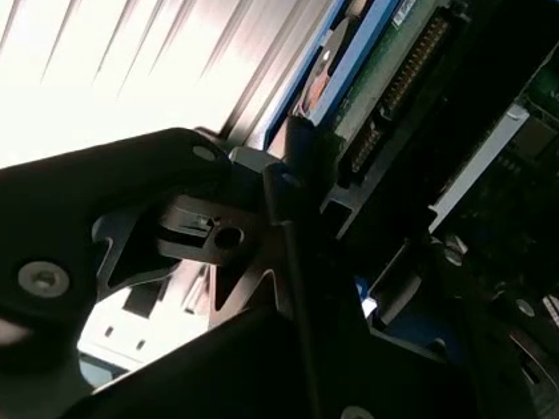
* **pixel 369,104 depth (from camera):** 127 millimetres
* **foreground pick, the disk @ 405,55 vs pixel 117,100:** the disk @ 405,55
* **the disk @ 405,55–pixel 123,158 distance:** 65 millimetres
